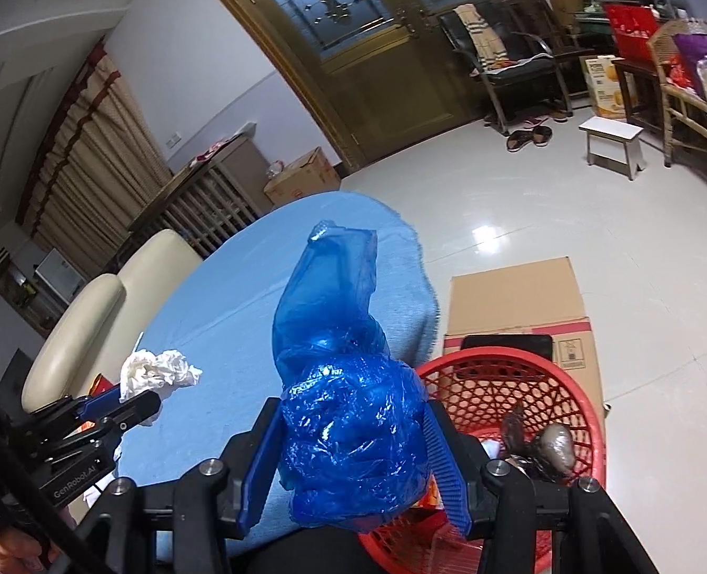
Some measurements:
Q: If I'm looking through this camera, how far away is the spot at pixel <478, 127>? Roughly is fine.
A: ~7 ft
Q: Looking at this photo, what's the depth of the spot at pixel <201, 160>? Roughly is fine.
A: ~7 ft
Q: How far off is the spot at pixel <584, 388> from whoever took this picture? Roughly is fine.
A: ~1 ft
Q: How far apart, point to point, are the spot at pixel <228, 174> and the spot at pixel <478, 127>? Roughly is fine.
A: ~6 ft
